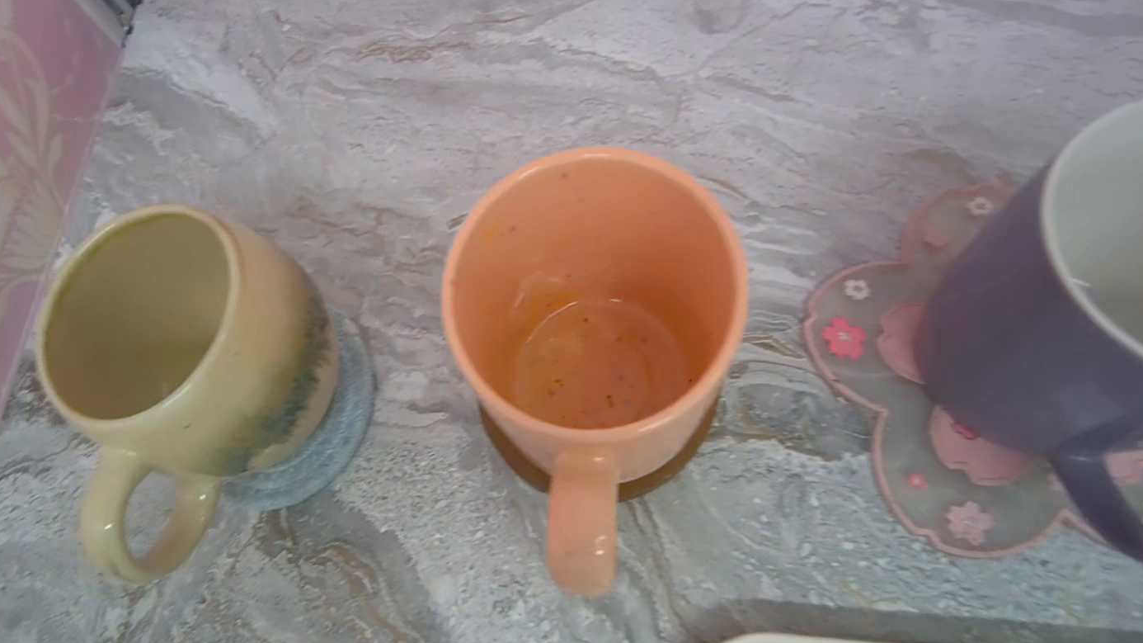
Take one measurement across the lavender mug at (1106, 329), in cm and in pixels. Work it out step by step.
Real size ≈ 13.0 cm
Endpoints: (1106, 113), (1106, 540)
Size in the image = 540 - 113 = 427 px
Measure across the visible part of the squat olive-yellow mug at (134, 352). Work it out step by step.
Real size ≈ 10.3 cm
Endpoints: (58, 274), (252, 472)
Size in the image = √((252 - 58)² + (472 - 274)²) = 277 px
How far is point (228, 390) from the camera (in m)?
0.197
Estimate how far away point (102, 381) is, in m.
0.222
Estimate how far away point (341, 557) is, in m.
0.259
